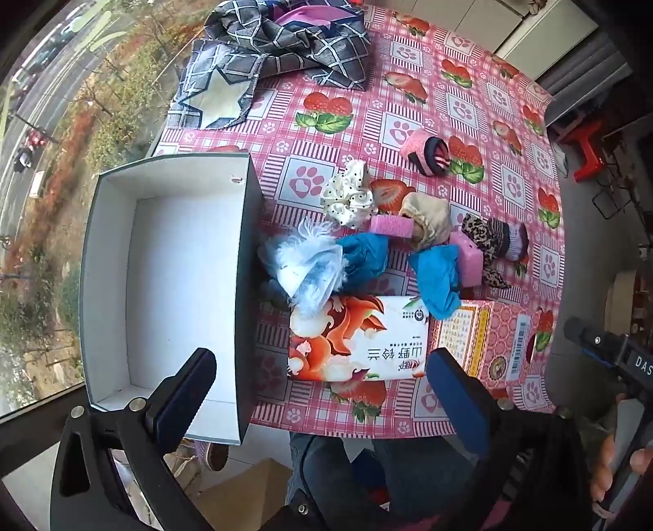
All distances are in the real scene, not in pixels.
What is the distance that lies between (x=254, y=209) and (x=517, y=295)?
1.421ft

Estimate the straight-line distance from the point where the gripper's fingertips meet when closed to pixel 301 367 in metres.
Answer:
0.12

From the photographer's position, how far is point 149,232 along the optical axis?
0.29 m

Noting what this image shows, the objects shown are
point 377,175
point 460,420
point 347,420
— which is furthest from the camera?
point 377,175

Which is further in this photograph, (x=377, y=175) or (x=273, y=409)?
(x=377, y=175)

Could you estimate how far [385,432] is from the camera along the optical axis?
0.906 ft

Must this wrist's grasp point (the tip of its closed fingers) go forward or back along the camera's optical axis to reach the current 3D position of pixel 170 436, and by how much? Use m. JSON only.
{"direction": "back", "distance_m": 0.069}

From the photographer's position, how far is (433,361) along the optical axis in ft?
0.33

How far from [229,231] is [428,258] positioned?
23.8 centimetres

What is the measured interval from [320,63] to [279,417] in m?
0.54

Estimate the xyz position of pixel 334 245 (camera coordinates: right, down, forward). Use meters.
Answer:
(0.011, -0.027, 0.198)

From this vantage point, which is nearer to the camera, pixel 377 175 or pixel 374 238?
pixel 374 238

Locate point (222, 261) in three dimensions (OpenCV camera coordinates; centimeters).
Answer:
(-12.3, -2.2, 29.9)

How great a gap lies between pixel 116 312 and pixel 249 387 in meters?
0.21

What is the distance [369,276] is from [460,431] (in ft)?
0.62

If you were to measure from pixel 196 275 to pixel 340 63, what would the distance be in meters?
0.38

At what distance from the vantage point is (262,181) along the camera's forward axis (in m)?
0.31

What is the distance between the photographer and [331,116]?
1.044 ft

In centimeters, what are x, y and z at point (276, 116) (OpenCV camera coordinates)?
(-6.4, -24.1, 31.2)

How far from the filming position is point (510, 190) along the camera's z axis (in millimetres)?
343

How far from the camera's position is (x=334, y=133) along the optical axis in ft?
1.05

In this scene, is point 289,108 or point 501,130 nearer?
point 289,108

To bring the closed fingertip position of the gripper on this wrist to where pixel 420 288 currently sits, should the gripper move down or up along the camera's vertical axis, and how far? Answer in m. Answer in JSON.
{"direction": "up", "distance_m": 0.024}

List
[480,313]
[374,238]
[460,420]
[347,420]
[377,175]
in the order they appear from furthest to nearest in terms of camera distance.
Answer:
[377,175] > [347,420] > [374,238] > [480,313] > [460,420]

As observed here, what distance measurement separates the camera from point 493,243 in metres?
0.27

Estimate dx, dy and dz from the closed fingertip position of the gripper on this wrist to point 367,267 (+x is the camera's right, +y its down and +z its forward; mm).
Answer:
(48, -46, 119)

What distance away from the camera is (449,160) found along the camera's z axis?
0.33 m
